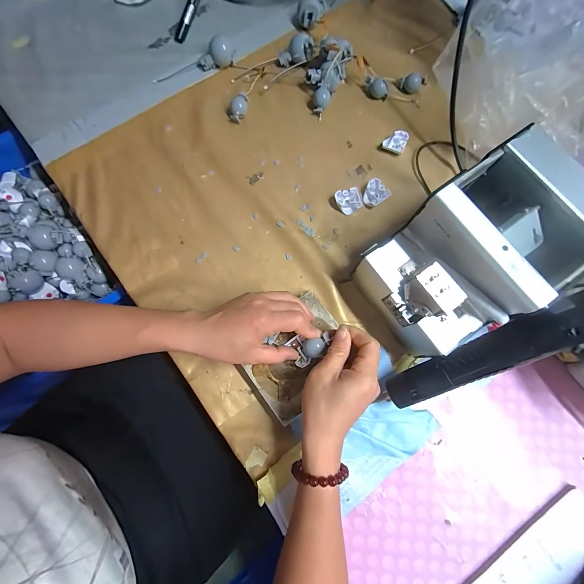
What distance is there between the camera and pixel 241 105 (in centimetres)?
42.9

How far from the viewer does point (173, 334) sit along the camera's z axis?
0.287 metres

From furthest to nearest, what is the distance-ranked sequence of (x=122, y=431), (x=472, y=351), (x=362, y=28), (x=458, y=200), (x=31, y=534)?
(x=362, y=28)
(x=122, y=431)
(x=472, y=351)
(x=458, y=200)
(x=31, y=534)

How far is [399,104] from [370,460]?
1.629 ft

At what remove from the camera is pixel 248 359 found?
0.975ft

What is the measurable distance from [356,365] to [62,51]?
656 mm

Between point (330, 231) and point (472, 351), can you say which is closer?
point (472, 351)

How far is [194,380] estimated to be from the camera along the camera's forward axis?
357mm

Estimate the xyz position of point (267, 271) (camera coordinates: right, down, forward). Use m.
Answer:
(-0.031, -0.026, 0.384)

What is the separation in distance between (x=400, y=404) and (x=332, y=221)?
0.239m

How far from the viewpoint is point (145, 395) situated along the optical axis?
420mm

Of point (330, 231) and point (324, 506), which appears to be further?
point (330, 231)

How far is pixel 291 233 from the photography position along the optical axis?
15.57 inches

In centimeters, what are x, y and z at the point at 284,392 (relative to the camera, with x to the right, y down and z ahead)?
(-0.8, 11.0, 32.7)

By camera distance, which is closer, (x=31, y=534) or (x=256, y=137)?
(x=31, y=534)

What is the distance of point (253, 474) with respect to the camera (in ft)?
1.080

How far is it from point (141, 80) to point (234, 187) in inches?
9.22

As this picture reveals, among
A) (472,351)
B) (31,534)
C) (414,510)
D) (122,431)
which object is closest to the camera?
(31,534)

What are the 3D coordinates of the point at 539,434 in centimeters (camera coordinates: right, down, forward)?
(29.2, 16.8, 35.5)

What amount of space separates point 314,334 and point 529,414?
11.26 inches

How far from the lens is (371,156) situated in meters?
0.434

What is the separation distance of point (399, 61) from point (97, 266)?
58.0cm

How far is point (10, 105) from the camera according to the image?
0.455 meters
